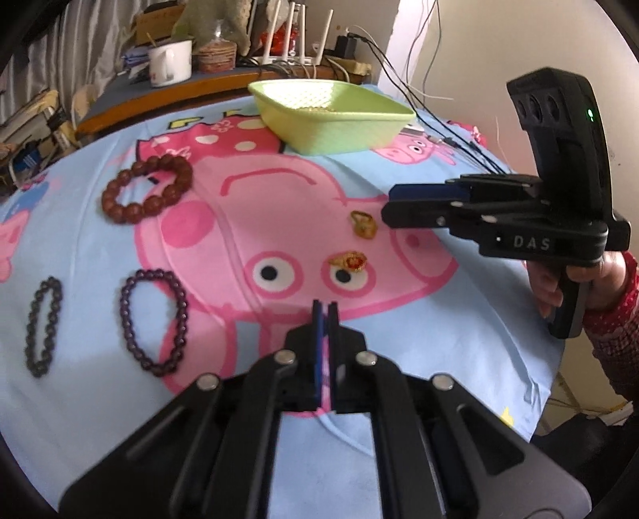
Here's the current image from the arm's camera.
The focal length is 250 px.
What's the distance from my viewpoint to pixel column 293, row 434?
Somewhere near 8.9 cm.
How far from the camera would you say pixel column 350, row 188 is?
Roughly 20.9 cm.
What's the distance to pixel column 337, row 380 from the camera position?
The camera is 7.1 cm from pixel column 337, row 380.
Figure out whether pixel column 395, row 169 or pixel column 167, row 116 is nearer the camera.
The nearer one is pixel column 395, row 169.
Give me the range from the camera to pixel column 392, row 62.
Pixel column 392, row 62 sits about 48.9 cm away.
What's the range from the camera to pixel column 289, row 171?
About 20.9 cm from the camera.
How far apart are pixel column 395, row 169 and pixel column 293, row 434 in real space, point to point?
Just about 24.9 cm.
